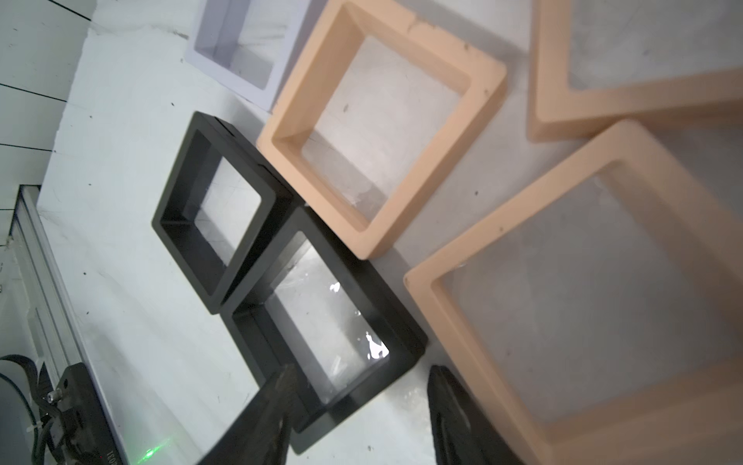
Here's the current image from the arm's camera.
Q: The black brooch box located at x=321, y=306 — depth? Tell me briefly.
A: 123 millimeters.
Q: lateral/vertical alignment correction for the black brooch box located at x=321, y=306
Tell me briefly.
A: Shift it 20 millimeters left and 4 millimeters up.
